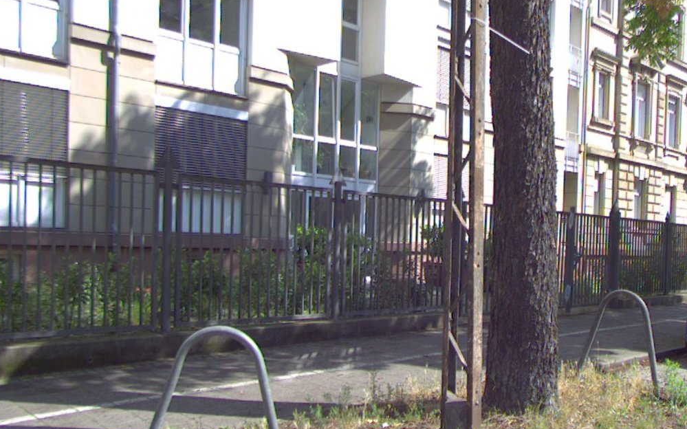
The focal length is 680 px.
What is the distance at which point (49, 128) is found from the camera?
1278 cm

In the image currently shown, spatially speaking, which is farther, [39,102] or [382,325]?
[39,102]

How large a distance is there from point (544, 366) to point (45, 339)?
18.7 ft

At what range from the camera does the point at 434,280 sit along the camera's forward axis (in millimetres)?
10690

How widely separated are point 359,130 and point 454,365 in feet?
37.5

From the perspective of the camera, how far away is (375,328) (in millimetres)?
9635

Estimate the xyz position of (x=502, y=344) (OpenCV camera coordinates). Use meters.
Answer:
(1.26, 0.99, 5.26)

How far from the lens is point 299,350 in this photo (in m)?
8.16

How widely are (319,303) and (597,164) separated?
61.4ft

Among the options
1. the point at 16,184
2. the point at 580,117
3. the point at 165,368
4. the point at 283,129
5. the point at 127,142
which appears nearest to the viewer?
the point at 165,368

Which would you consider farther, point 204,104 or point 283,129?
point 283,129

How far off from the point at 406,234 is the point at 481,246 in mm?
14028

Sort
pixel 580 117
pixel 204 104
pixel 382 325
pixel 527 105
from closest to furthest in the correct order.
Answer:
pixel 527 105, pixel 382 325, pixel 204 104, pixel 580 117

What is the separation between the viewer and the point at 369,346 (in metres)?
8.54

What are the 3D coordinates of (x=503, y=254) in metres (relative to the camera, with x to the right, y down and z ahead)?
(1.26, 0.31, 5.27)

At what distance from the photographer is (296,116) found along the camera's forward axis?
18433 millimetres

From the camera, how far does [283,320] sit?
9.16 meters

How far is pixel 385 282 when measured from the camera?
10.1 metres

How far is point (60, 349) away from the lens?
6906 mm

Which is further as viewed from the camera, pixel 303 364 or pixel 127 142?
pixel 127 142

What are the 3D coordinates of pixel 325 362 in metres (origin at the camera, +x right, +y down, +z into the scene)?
(-0.19, 1.58, 7.51)

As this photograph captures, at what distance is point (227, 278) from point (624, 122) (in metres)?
21.8

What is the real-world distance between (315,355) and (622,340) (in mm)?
4785
